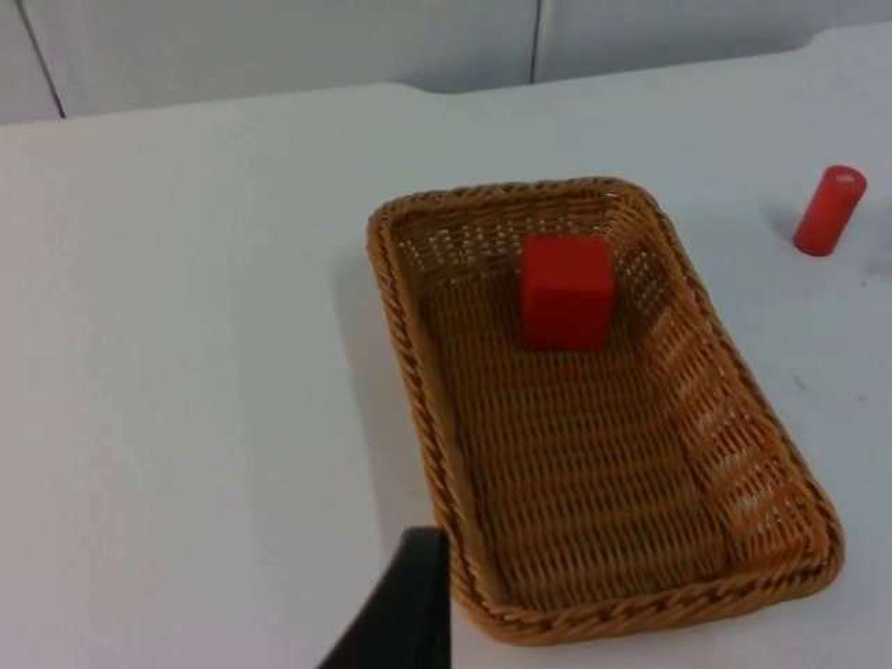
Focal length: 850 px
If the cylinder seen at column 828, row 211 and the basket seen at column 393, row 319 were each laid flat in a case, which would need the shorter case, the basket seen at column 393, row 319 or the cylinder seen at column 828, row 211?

The cylinder

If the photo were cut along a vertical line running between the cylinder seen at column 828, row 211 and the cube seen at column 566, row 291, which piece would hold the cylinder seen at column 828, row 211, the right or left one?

Right

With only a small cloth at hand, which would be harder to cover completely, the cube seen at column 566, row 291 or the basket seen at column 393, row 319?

The basket

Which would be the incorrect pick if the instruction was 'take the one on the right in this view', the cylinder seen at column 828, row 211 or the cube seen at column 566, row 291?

The cube

